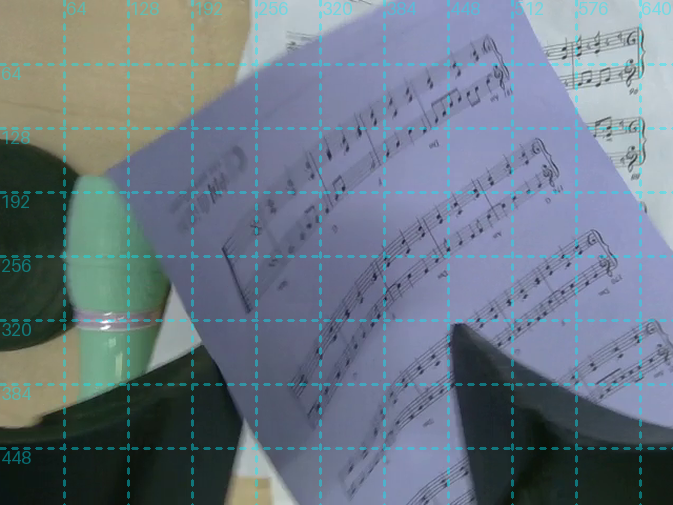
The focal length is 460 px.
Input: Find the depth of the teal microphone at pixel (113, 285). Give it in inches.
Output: 8.2 in.
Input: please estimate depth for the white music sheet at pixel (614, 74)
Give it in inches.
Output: 8.1 in.
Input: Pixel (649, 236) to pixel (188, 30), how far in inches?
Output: 9.9 in.
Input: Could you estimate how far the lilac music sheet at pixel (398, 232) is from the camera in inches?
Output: 8.5 in.
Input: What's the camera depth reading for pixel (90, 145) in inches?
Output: 9.7 in.
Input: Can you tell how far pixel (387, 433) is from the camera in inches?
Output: 8.4 in.
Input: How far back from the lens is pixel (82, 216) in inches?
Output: 8.1 in.
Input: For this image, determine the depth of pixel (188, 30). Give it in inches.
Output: 9.4 in.
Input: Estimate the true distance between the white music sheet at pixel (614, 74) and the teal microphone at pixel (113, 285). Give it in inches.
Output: 9.9 in.
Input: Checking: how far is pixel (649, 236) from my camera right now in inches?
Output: 8.1 in.
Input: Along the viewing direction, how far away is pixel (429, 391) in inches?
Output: 8.5 in.
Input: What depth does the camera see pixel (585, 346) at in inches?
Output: 8.4 in.
